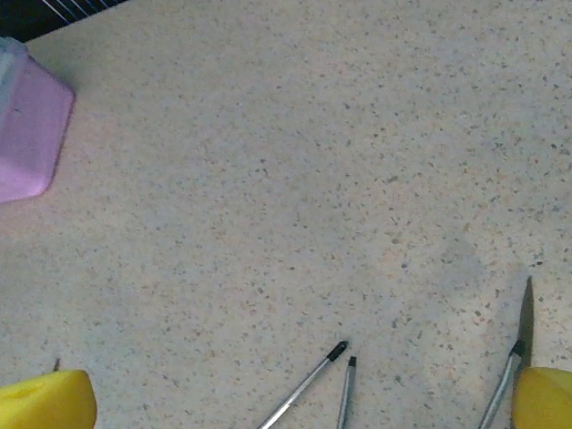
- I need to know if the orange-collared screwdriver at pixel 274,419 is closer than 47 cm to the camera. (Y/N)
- Y
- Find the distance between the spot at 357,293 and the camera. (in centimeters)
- 27.6 cm
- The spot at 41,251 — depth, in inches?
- 17.2 in
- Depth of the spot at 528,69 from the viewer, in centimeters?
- 27.8 cm
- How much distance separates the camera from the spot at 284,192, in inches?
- 13.0 in
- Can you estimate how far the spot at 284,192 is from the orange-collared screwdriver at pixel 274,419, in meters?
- 0.158 m
